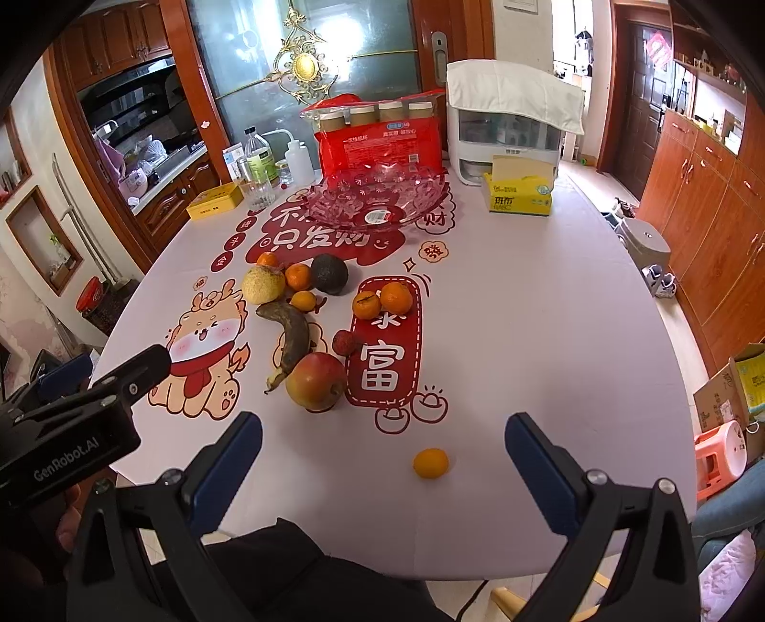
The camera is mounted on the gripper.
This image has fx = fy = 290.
Q: distance the lychee at pixel x=344, y=342 and the dark banana at pixel x=291, y=337
A: 7.3 cm.
Q: How far should the jaws open to grab the avocado at pixel x=329, y=273?
A: 6.1 cm.
Q: Between the dark banana at pixel x=291, y=337 and the red apple at pixel x=316, y=381, which is at greater depth?
A: The dark banana.
Q: Determine the physical width of the red apple at pixel x=316, y=381.
A: 6.0 cm.
Q: please estimate depth for the avocado at pixel x=329, y=273
A: 40.2 cm.
